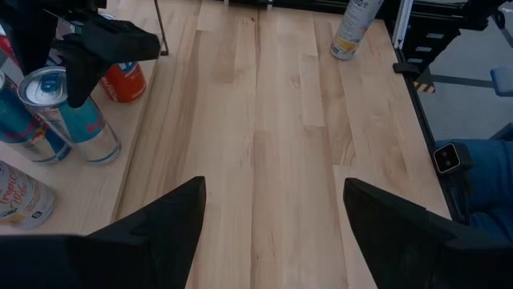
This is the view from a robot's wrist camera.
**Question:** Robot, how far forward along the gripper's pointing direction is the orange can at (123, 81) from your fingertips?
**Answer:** 29.7 cm.

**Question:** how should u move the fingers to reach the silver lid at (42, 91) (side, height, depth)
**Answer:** Left 22.9 cm, up 2.0 cm, forward 16.5 cm.

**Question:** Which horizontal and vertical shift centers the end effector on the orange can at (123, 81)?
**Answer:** Left 21.2 cm, up 1.6 cm.

